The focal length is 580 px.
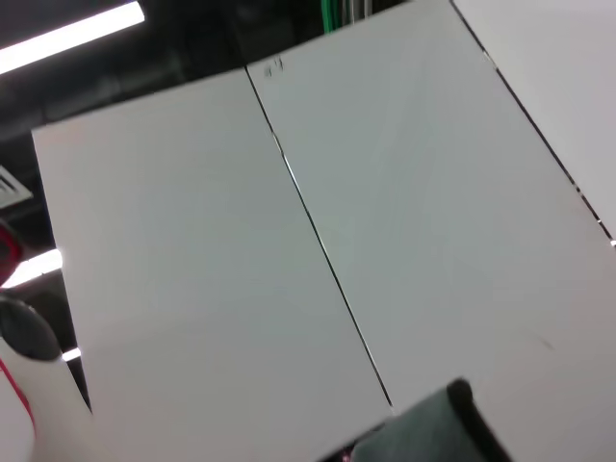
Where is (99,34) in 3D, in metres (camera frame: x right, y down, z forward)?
(-0.827, -0.764, 2.266)

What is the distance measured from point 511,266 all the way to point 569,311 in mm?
96

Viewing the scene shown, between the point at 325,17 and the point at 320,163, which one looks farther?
the point at 325,17

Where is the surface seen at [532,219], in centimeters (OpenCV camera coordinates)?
(32.1, -1.8, 86.3)

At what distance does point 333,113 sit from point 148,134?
1.020 ft

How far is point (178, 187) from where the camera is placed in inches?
36.96

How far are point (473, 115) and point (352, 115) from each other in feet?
0.63

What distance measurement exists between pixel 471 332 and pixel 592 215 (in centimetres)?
25.1

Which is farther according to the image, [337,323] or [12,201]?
[12,201]

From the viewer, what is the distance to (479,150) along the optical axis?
0.91 m

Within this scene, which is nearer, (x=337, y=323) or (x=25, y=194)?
(x=337, y=323)

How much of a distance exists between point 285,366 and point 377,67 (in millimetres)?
518

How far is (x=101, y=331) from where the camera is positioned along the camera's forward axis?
0.86 meters

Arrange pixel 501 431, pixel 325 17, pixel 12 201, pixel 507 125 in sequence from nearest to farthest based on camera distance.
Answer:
pixel 501 431 < pixel 507 125 < pixel 325 17 < pixel 12 201

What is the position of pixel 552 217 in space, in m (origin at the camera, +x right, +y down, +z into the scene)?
(0.350, -0.022, 0.860)

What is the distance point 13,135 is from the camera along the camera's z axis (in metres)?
2.44

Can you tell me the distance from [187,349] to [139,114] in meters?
0.42

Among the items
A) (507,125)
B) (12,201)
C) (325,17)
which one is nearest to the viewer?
(507,125)

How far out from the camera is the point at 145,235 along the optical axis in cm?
91.1

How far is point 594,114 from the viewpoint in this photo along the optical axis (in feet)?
2.56

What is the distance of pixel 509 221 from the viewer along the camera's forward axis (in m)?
0.86

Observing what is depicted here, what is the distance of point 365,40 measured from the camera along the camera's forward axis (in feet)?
3.32

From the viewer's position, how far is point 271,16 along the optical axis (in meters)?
2.48
